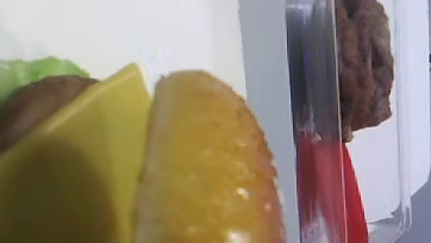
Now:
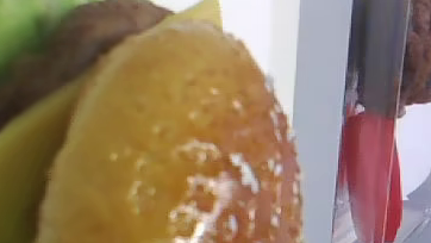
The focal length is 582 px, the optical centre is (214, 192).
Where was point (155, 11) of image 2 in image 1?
[79, 83]
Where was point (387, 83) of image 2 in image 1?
[329, 113]
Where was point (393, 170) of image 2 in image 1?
[348, 190]
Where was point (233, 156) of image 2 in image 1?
moved
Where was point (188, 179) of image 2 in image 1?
moved
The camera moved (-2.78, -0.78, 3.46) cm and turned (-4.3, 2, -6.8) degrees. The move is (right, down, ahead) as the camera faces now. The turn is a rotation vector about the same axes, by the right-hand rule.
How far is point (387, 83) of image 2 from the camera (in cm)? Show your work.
Match in image 1: (329, 113)
Lens distortion: small
With the camera's turn undone = (329, 113) rotated by (4.3, -2, 6.8) degrees = (321, 82)
Disparity in x = 321 - 387 = -66 px
Pixels from centre = 321 - 214 = 107 px
Depth = (focal length * move right - pixels from centre * move ahead) / disparity = (582 * (-2.78) - 107 * 3.46) / (-66) = (-1617.96 - 370.22) / (-66) = -1988.18 / (-66) = 30.1 cm
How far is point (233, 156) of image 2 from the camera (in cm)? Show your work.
Match in image 1: it moved, so can't triangulate
Depth ≈ 9.8 cm
